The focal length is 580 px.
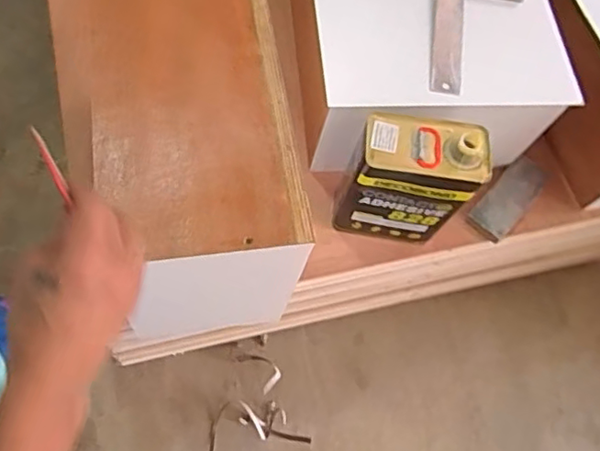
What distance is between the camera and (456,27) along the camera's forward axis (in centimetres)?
92.8

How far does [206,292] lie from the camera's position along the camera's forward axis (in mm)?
849

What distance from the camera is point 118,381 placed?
1.251m

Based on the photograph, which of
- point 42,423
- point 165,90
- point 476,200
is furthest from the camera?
point 476,200

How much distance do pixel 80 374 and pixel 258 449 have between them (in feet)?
3.194

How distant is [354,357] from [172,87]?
88.7cm

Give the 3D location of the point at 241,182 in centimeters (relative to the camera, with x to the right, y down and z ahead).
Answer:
(-6.3, -4.6, 61.4)

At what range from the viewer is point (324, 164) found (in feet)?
3.339

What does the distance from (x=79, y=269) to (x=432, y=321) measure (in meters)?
1.158

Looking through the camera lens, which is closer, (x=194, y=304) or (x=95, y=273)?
(x=95, y=273)

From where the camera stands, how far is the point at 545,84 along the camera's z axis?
0.884 meters

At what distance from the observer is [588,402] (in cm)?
138.9

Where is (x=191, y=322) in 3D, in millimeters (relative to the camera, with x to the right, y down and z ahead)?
(-164, 144, 867)

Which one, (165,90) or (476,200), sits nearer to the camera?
(165,90)

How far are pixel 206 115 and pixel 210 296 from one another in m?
0.312

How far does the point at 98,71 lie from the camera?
0.675 m

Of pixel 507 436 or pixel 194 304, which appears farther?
pixel 507 436

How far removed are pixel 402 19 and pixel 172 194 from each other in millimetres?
545

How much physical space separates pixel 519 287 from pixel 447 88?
0.728m

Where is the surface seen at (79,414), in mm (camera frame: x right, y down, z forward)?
(-133, 113, 345)

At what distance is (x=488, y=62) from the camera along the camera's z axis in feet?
2.939

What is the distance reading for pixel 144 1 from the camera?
2.252 ft

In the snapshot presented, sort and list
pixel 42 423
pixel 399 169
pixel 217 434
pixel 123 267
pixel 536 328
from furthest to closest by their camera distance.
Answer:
pixel 536 328 → pixel 217 434 → pixel 399 169 → pixel 123 267 → pixel 42 423
